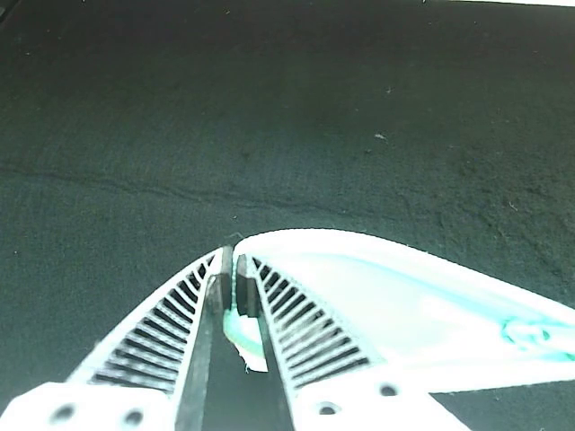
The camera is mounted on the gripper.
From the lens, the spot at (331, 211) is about 290 mm away.
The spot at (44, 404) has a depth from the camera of 73 mm.
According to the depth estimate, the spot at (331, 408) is 76 mm from the camera.
